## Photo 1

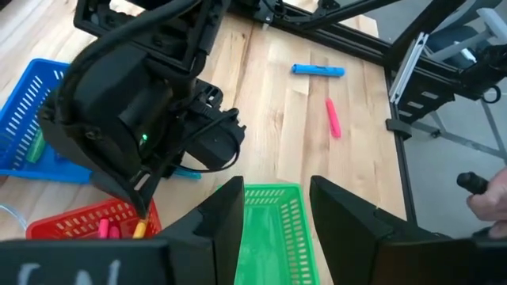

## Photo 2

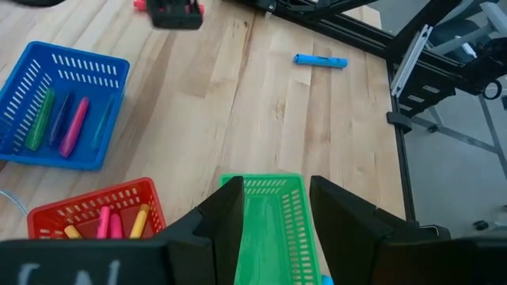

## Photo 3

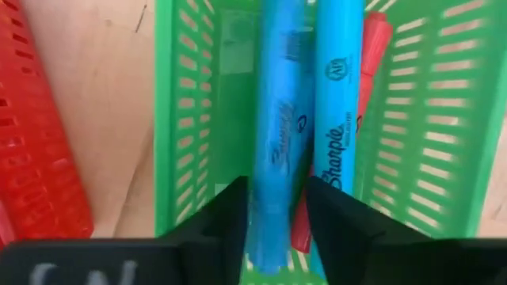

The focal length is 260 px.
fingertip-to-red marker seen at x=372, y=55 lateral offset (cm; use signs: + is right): +4.0
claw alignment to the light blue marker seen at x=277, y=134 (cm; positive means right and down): (-0.2, -2.5)
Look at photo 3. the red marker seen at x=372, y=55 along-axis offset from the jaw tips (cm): 2.0
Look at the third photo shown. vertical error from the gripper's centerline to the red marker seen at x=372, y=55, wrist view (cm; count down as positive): -5.4
